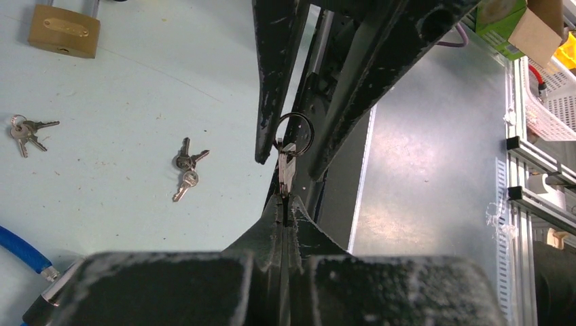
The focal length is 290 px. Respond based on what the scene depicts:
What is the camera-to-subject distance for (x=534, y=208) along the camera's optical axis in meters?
0.64

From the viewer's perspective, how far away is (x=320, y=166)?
125 millimetres

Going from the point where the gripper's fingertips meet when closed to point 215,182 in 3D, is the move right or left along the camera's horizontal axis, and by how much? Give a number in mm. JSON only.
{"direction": "left", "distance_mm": 89}

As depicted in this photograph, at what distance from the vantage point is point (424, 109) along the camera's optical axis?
1.856 ft

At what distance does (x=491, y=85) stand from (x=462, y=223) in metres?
0.38

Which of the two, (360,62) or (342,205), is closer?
(360,62)

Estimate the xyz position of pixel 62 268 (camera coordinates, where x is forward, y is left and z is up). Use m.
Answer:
(0.273, 0.215, -0.100)

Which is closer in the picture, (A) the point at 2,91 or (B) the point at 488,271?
(A) the point at 2,91

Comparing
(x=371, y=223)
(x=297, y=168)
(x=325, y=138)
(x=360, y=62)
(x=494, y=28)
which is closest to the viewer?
(x=360, y=62)

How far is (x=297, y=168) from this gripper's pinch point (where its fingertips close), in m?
0.25

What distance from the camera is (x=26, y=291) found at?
25.9 centimetres

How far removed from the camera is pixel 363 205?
44.5 centimetres

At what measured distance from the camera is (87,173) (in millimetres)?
300

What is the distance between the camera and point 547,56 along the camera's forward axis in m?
0.70

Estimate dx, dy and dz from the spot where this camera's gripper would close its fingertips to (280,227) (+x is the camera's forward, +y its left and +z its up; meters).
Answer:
(-0.051, 0.002, -0.003)

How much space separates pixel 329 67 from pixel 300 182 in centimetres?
19.6

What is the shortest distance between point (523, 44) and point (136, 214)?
85.4 cm

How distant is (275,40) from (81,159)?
0.30 metres

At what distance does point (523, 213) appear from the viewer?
2.088 ft

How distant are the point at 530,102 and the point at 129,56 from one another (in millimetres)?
926

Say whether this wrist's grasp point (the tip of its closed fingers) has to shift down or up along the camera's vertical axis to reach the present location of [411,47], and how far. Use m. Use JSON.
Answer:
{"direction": "up", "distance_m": 0.054}

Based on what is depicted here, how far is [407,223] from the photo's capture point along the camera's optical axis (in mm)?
479

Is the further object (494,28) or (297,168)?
(494,28)

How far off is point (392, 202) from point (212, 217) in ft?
0.94

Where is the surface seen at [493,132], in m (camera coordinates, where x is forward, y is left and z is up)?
(0.660, -0.463, 0.070)

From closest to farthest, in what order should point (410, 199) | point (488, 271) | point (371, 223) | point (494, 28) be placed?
point (371, 223), point (410, 199), point (488, 271), point (494, 28)

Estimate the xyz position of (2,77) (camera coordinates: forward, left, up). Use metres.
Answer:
(0.287, 0.284, 0.084)
